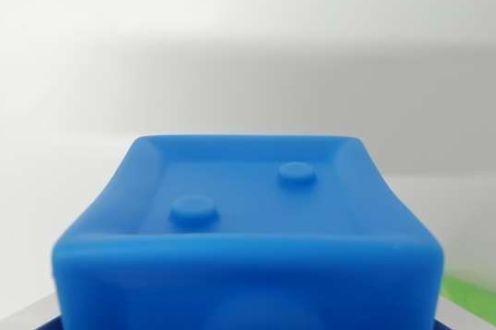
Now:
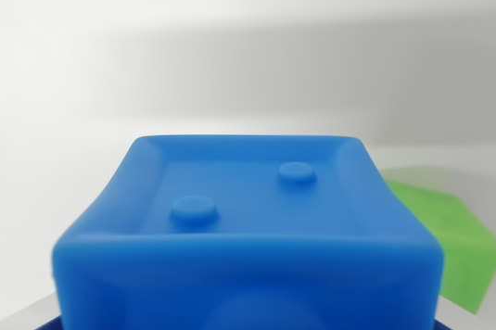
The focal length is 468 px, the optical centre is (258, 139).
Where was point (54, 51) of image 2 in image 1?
[133, 117]
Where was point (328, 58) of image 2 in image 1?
[419, 157]
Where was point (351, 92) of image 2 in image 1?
[437, 192]
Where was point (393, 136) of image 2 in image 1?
[472, 241]
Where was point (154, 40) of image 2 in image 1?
[241, 117]
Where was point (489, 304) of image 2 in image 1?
out of view
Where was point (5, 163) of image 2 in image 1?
[60, 223]
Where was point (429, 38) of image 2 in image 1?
out of view
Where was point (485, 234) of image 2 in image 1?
out of view
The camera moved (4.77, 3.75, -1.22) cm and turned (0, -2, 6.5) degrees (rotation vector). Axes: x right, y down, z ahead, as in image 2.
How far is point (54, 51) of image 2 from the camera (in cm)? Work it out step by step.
Match in image 1: (133, 117)
Lens distortion: small
With the camera's turn undone = (133, 117) rotated by (0, 2, -6.5) degrees = (149, 130)
Parallax in x = 149 - 54 = 95 px
Pixels from centre = 149 - 258 = -109 px
Depth = (focal length · move right - pixels from centre · move ahead) / parallax = (468 · 4.77 - (-109) · (-1.22)) / 95 = (2232.36 - 132.98) / 95 = 2099.38 / 95 = 22.1 cm
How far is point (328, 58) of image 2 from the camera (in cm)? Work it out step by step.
Match in image 1: (419, 157)
Lens distortion: small
With the camera's turn undone = (419, 157) rotated by (0, 2, -6.5) degrees = (438, 138)
Parallax in x = 438 - 328 = 110 px
Pixels from centre = 438 - 258 = 180 px
Depth = (focal length · move right - pixels from centre · move ahead) / parallax = (468 · 4.77 - 180 · (-1.22)) / 110 = (2232.36 - (-219.6)) / 110 = 2451.96 / 110 = 22.3 cm
